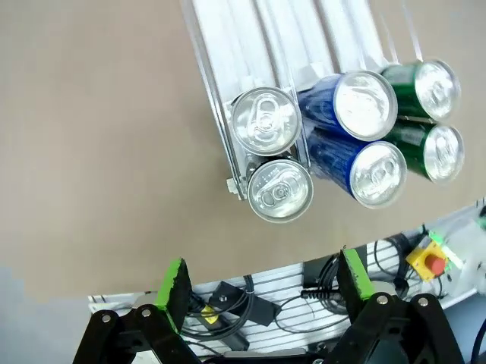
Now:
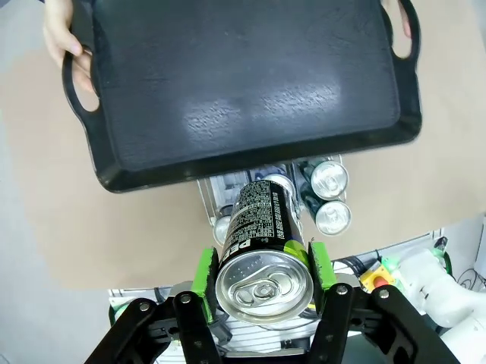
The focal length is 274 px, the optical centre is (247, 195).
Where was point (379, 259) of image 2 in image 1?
[426, 234]
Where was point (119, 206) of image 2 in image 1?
[87, 172]
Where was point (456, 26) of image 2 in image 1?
out of view
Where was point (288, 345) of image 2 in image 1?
[317, 348]
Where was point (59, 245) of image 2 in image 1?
[14, 238]
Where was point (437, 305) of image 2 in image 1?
out of view
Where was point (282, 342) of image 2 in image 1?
[311, 345]
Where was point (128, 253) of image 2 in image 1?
[104, 243]
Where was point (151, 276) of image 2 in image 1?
[139, 275]
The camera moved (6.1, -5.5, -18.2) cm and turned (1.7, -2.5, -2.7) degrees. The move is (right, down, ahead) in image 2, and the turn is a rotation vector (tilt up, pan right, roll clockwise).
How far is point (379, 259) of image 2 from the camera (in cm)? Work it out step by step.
Match in image 1: (426, 234)
Lens distortion: too large to triangulate
Estimated depth ≈ 71.4 cm
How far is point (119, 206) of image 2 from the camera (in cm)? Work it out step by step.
Match in image 1: (87, 172)
Lens distortion: too large to triangulate
Estimated depth ≈ 52.2 cm
